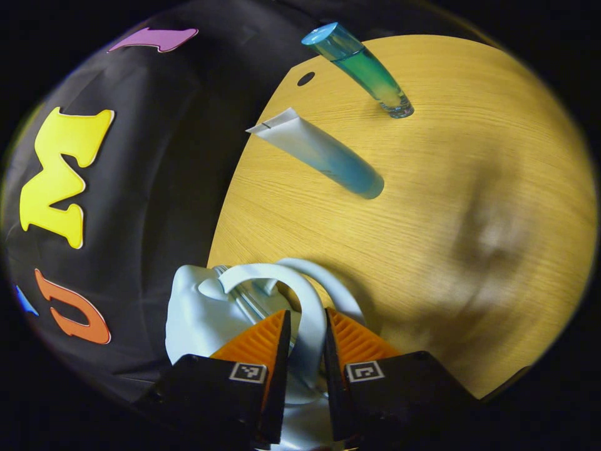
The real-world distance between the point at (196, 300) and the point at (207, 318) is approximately 2.6 centimetres.
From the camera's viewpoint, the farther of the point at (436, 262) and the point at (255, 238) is the point at (255, 238).
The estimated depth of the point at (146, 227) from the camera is 36.2 centimetres.
